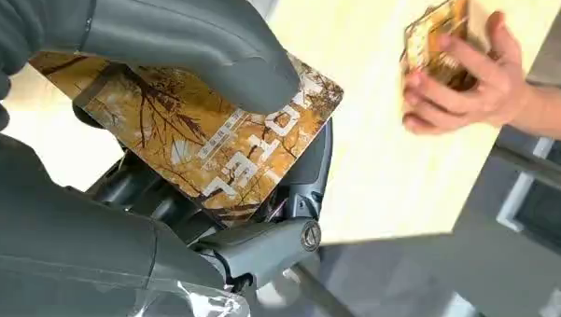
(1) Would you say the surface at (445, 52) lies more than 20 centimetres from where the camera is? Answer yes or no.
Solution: yes
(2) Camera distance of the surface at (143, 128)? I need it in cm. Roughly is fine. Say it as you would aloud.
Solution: twelve centimetres
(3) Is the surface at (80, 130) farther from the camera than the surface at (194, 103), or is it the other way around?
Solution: the surface at (80, 130)
